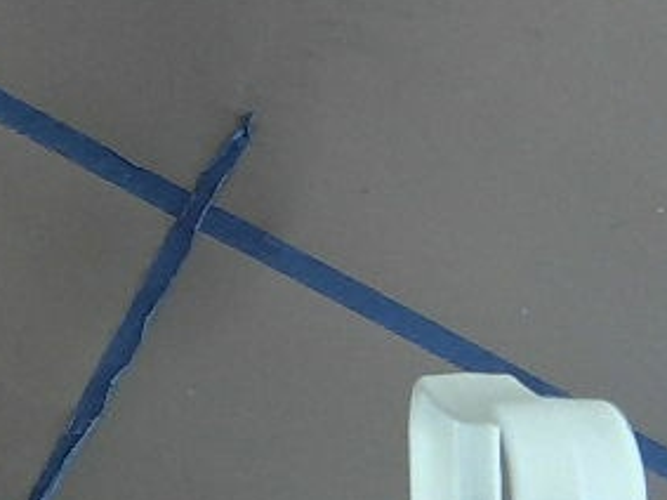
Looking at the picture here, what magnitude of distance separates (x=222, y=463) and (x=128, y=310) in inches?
2.43

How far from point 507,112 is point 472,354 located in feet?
0.28

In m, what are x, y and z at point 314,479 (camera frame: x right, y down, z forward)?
(-0.006, 0.080, 0.377)

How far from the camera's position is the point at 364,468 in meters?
0.38

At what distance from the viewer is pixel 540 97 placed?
0.40 meters

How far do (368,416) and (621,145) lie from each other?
0.13m

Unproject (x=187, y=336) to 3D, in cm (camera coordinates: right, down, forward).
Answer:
(-5.0, 2.9, 36.8)

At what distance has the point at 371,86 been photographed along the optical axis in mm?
382

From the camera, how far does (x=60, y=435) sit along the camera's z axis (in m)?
0.36

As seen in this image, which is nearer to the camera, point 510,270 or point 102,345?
point 102,345

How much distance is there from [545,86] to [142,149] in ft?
0.47

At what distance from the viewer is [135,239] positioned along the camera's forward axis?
0.36 metres

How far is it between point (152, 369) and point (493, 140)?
143 millimetres

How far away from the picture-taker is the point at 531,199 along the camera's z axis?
0.39 meters

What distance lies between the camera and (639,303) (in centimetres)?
40.1

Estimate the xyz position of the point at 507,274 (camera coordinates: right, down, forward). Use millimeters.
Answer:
(61, 9, 392)

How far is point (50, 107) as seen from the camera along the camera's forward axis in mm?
360

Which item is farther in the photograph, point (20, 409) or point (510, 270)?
point (510, 270)

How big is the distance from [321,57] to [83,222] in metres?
0.10

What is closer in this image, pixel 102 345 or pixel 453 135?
pixel 102 345

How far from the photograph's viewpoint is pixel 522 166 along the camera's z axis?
393 mm
